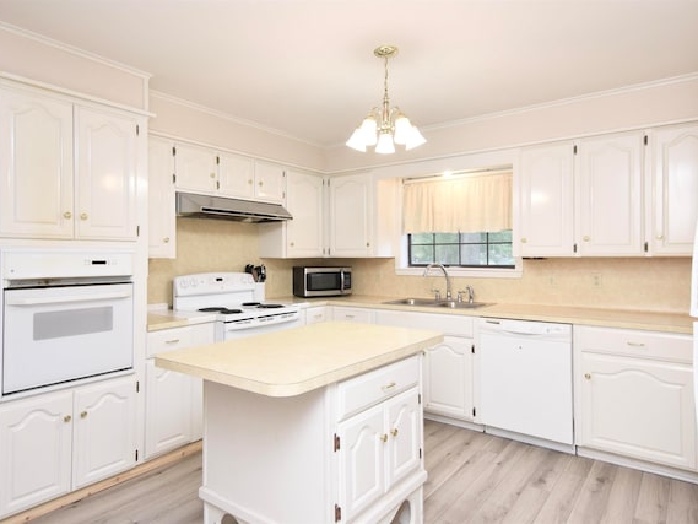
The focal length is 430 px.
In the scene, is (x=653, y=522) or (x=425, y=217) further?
(x=425, y=217)

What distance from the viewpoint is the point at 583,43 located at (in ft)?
7.67

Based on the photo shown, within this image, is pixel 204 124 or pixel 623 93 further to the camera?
pixel 204 124

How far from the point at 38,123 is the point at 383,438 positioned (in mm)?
2347

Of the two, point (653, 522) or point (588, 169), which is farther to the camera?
point (588, 169)

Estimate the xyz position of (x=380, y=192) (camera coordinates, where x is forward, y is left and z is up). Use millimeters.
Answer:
(4233, -315, 683)

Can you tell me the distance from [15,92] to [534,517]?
11.1 feet

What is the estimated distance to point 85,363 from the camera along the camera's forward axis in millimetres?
2477

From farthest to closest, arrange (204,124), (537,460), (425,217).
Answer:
(425,217) → (204,124) → (537,460)

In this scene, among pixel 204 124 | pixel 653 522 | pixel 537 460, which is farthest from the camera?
pixel 204 124

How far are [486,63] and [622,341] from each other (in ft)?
6.26

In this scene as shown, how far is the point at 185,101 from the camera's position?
3.31 m

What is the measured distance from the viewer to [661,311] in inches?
117

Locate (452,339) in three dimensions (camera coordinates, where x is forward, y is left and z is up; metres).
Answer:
(3.34, -0.80, -0.60)

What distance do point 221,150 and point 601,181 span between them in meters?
2.88

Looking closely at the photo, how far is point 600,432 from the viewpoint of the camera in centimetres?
273

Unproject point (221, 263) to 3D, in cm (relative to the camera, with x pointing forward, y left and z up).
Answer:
(392, 113, -1)

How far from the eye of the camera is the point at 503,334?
10.1ft

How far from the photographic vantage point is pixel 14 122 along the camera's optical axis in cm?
224

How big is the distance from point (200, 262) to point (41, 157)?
157 centimetres

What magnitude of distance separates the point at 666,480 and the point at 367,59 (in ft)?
10.1

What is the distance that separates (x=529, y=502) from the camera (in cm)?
233

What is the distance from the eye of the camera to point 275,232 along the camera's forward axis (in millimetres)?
4171
